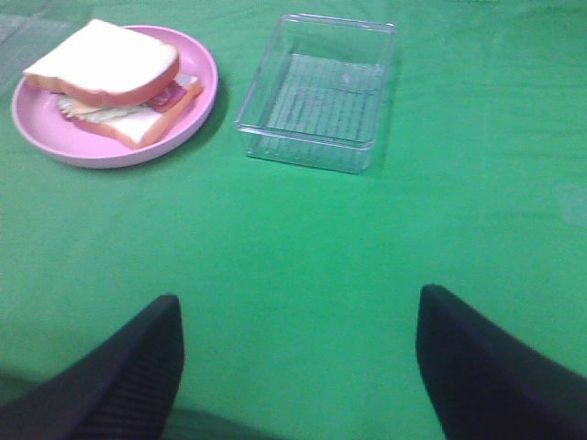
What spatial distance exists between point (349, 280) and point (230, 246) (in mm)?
108

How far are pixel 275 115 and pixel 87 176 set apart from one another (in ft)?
0.66

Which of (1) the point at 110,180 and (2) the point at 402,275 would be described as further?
(1) the point at 110,180

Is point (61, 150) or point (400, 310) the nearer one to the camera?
point (400, 310)

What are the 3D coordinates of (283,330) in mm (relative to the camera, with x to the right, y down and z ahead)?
(-8, 99, 358)

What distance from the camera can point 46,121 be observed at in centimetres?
47.6

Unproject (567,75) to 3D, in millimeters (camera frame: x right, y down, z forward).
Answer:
(312, -147, 529)

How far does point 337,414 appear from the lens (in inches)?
12.73

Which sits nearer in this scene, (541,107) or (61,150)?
(61,150)

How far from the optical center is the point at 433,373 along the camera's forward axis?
0.360 feet

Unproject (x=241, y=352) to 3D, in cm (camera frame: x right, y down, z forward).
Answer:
(-3.9, 11.3, 34.9)

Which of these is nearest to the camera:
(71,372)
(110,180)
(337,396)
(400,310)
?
(71,372)

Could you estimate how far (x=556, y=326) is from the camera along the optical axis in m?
0.36

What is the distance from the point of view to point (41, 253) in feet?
1.31

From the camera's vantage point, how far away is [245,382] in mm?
336

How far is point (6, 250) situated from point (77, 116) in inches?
5.72

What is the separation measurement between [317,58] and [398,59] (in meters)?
0.10

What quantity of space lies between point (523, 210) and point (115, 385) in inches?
16.52

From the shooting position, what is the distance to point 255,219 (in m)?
0.42

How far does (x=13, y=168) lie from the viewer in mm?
456

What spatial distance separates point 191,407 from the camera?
327 mm

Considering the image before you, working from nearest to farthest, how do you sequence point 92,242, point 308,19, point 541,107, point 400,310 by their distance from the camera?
point 400,310, point 92,242, point 541,107, point 308,19

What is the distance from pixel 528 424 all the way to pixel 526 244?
1.219 ft
